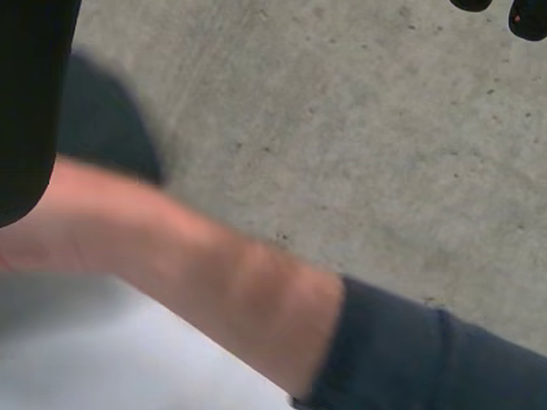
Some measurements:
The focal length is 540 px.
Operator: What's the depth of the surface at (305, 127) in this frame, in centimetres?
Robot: 68.3
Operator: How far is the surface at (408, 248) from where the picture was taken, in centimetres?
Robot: 68.2
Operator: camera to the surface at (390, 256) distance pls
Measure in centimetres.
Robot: 69.0
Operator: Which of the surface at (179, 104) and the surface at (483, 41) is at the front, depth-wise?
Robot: surface at (483, 41)
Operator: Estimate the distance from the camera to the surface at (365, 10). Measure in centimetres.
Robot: 63.2
